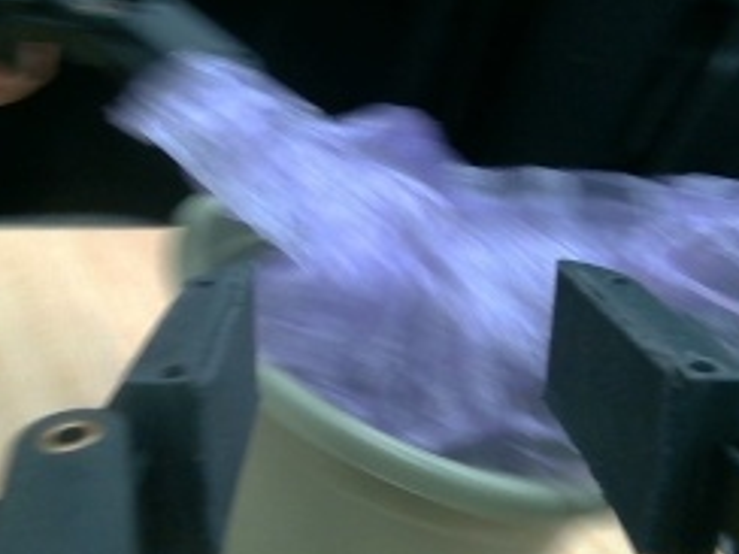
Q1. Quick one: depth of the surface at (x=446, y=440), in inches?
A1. 7.9

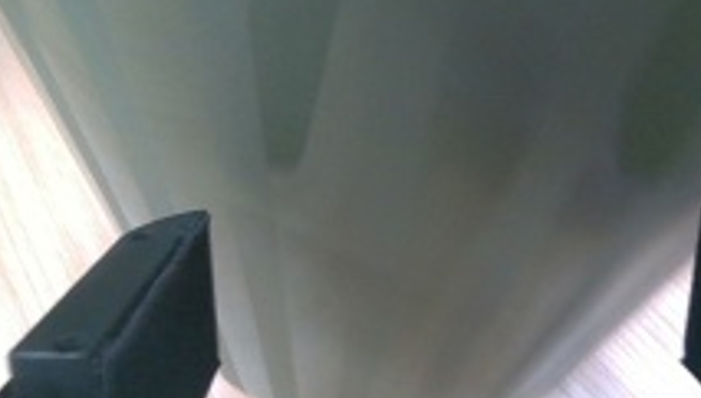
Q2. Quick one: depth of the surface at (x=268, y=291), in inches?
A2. 5.3

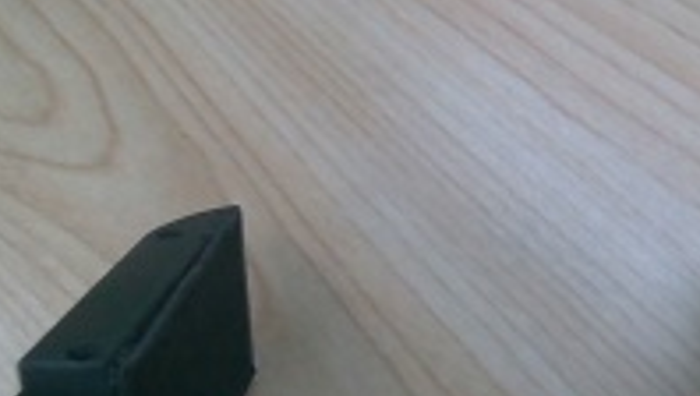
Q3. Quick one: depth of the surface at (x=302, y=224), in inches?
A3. 4.5

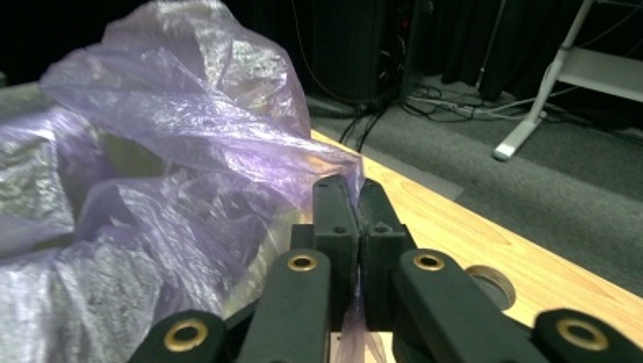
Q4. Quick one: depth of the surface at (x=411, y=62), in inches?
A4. 60.4

